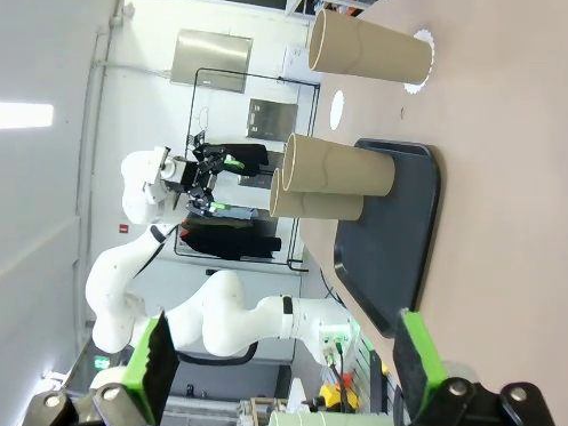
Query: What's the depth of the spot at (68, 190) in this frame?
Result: Looks like 366.3 centimetres.
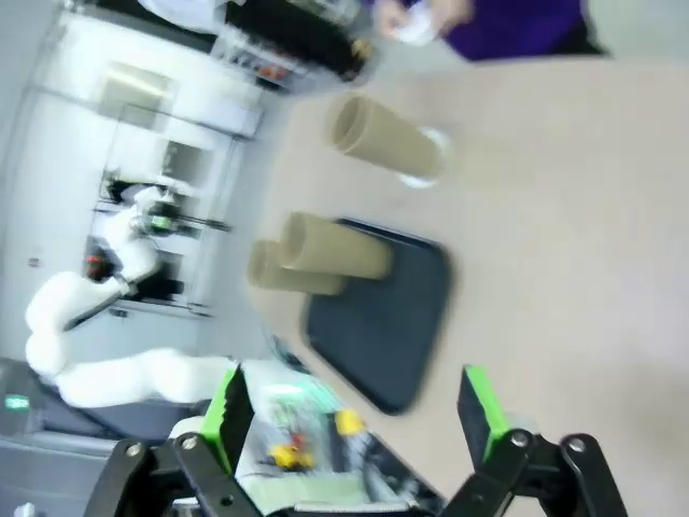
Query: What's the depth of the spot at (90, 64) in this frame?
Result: Looks like 300.1 centimetres.
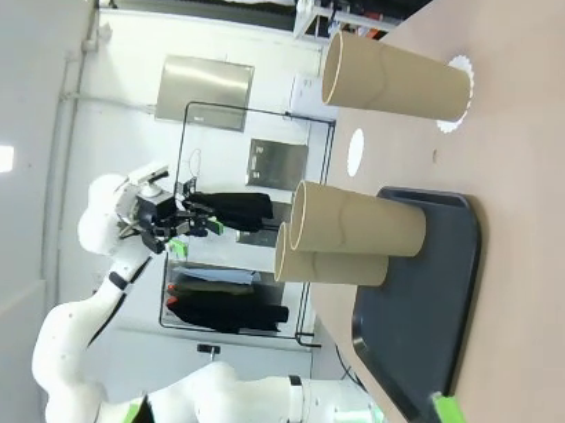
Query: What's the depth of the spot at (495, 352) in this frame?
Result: Looks like 41.0 centimetres.
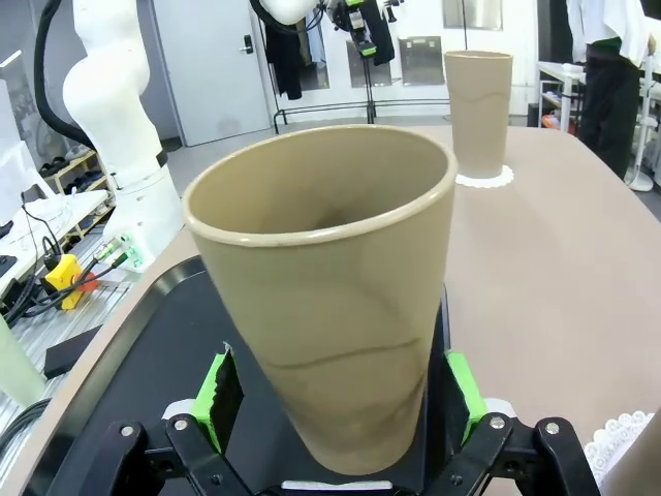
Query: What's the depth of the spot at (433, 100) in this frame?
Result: Looks like 351.4 centimetres.
